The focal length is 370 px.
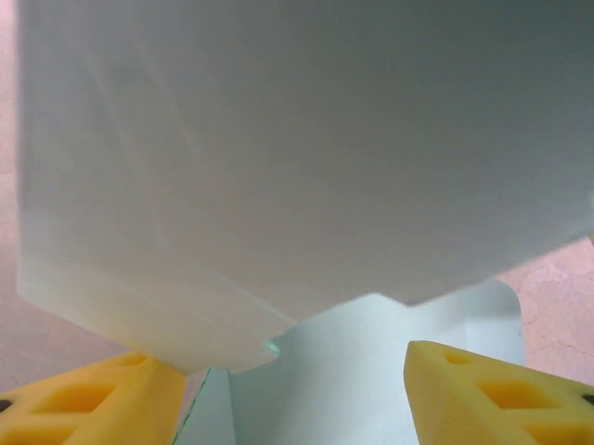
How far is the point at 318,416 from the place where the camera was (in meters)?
0.191

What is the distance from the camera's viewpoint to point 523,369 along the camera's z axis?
7.3 cm

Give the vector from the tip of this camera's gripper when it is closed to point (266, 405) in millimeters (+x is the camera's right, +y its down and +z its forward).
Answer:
(-13, 56, 88)

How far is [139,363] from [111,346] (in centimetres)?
9.9

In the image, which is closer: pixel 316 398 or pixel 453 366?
pixel 453 366

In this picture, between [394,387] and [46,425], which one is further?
[394,387]

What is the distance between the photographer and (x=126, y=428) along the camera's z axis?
2.49 inches

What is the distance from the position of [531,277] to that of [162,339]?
36.3 centimetres

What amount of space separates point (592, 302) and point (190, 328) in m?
0.447

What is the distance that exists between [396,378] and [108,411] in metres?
0.197

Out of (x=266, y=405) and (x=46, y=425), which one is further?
(x=266, y=405)

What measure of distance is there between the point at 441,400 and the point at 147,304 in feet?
0.204

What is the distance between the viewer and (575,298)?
0.360 meters

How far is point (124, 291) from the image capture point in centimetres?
6.9

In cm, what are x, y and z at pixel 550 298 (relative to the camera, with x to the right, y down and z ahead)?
(24.4, 7.1, 34.0)

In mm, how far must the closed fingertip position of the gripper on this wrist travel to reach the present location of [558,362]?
317

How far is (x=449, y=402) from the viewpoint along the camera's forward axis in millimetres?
70

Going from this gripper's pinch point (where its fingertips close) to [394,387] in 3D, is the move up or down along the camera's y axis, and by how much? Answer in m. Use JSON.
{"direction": "down", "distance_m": 0.064}

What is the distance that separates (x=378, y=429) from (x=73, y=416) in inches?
7.36

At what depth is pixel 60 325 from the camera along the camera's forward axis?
0.514ft

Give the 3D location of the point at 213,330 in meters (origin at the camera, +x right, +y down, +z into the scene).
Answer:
(-0.016, 0.022, 0.076)

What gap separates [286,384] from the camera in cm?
19.0

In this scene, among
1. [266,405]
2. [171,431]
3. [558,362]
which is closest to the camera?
[171,431]

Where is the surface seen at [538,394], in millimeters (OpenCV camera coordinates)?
(45, 31, 66)

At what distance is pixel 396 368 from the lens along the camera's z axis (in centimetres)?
22.4

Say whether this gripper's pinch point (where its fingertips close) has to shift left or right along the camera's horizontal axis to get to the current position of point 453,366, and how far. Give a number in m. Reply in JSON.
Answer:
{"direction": "right", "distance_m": 0.033}

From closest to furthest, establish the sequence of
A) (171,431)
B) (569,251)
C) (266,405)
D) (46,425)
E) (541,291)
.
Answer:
(46,425), (171,431), (266,405), (541,291), (569,251)
